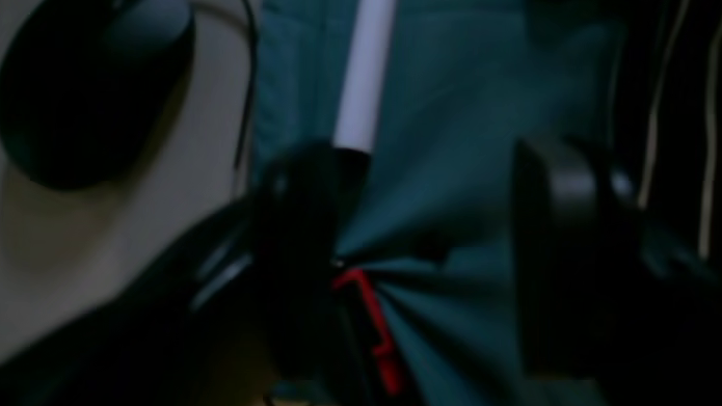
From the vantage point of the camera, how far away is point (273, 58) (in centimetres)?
25.0

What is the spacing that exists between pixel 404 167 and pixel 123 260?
13.5 cm

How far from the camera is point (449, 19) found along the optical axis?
0.252 m

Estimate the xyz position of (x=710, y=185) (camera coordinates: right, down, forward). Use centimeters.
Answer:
(14.0, -0.7, 20.9)

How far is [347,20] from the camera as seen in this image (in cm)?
25.8

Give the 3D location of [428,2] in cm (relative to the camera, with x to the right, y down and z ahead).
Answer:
(3.1, -9.0, 25.5)

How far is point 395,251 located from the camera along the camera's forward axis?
0.244m

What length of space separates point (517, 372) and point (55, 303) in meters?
0.210

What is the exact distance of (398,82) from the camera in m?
0.253

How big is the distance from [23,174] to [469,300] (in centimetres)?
20.3

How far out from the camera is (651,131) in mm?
212

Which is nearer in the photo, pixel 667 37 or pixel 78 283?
pixel 667 37

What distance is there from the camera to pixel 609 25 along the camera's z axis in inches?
9.28

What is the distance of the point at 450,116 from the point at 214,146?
0.108 m

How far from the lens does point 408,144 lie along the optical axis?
249 millimetres

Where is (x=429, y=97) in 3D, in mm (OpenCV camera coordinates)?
(31, -47, 250)

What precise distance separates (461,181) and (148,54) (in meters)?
0.146

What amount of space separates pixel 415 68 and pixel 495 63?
0.116 feet

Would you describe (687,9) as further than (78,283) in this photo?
No

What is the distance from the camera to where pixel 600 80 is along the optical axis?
0.233m
